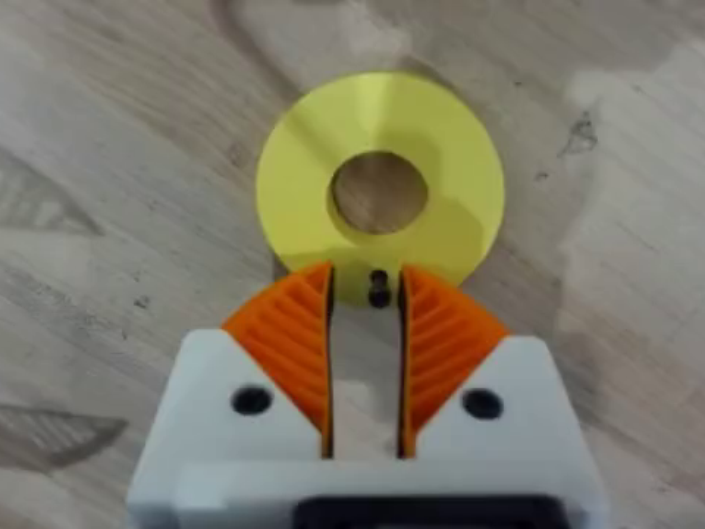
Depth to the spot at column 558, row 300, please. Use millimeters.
221 mm
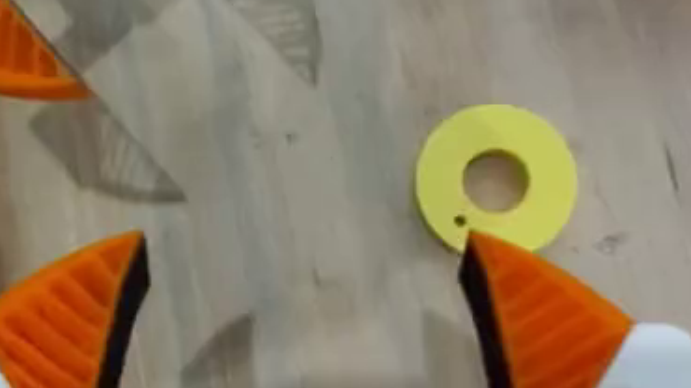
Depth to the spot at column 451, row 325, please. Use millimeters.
393 mm
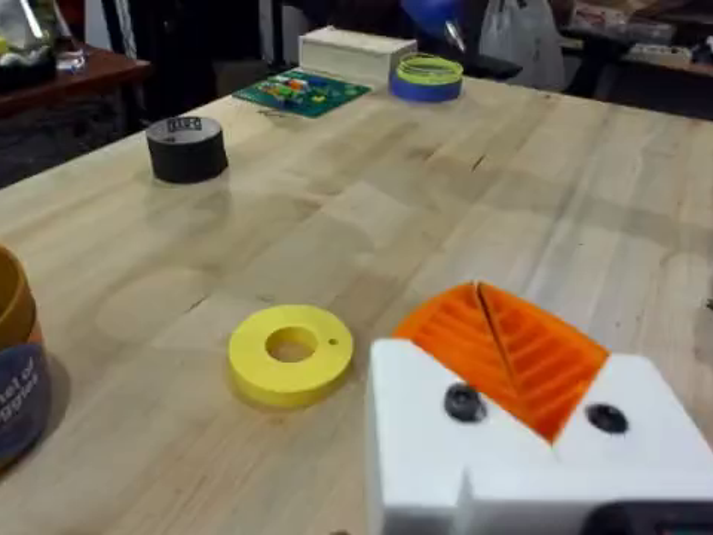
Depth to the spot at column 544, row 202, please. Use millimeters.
605 mm
